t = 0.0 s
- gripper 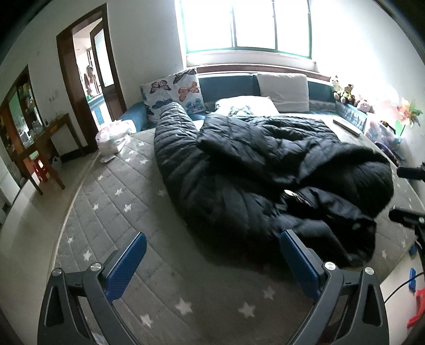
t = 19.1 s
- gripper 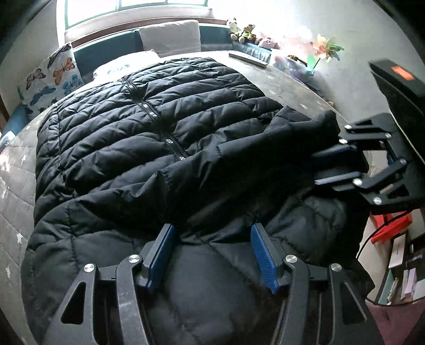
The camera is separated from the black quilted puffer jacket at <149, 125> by 198 mm.
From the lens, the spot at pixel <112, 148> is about 160 mm away.
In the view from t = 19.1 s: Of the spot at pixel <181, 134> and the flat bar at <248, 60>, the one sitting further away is the flat bar at <248, 60>.
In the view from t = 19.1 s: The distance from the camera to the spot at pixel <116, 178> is 149 mm.
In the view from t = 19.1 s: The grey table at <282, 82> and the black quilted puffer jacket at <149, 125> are 467 mm apart.
